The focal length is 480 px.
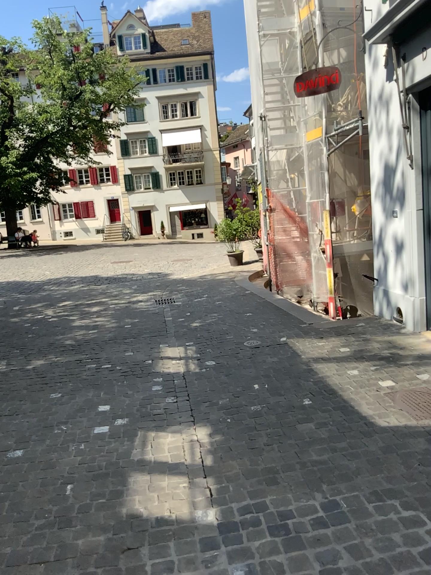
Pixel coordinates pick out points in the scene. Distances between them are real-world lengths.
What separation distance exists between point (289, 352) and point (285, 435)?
177 cm

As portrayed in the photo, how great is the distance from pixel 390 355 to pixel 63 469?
9.88 feet

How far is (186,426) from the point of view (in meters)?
3.38

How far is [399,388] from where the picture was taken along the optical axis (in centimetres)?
363

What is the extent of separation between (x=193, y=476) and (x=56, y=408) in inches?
63.5

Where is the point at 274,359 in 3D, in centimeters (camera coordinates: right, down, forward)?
(56, 71, 465)

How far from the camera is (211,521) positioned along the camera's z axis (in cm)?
232

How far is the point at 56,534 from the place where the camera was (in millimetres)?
2291

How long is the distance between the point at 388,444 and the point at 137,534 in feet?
4.97

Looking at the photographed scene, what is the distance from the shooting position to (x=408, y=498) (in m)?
2.30

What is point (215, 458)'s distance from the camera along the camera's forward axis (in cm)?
291

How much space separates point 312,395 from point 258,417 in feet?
1.75

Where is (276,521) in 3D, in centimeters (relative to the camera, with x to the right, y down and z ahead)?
(28, 111, 226)

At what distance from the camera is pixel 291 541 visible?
6.92 ft

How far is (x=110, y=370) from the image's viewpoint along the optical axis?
4719 millimetres

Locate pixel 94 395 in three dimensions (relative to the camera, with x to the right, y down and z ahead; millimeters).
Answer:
(-1042, 934, 4090)

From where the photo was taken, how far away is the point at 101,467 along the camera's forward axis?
9.52ft
